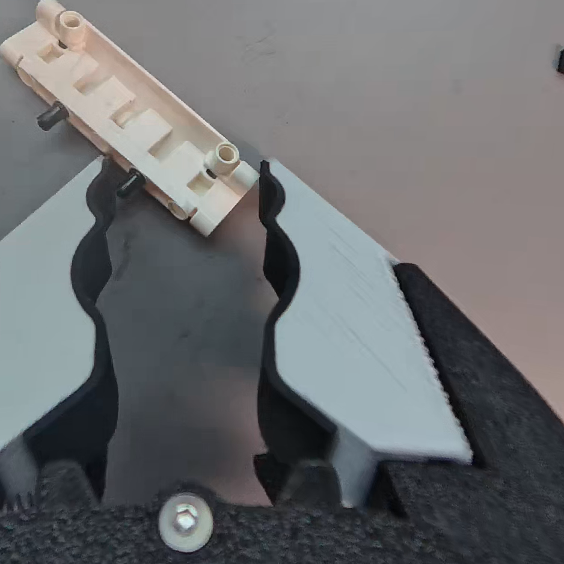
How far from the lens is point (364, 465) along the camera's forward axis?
0.232 feet

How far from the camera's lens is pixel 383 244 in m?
0.16

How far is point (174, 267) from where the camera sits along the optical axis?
0.487ft

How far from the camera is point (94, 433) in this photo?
0.07m

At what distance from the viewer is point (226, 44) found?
0.15m

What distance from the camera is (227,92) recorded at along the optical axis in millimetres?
151

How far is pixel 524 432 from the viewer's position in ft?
0.25

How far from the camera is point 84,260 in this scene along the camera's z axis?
3.57 inches

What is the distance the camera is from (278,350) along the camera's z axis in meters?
0.08
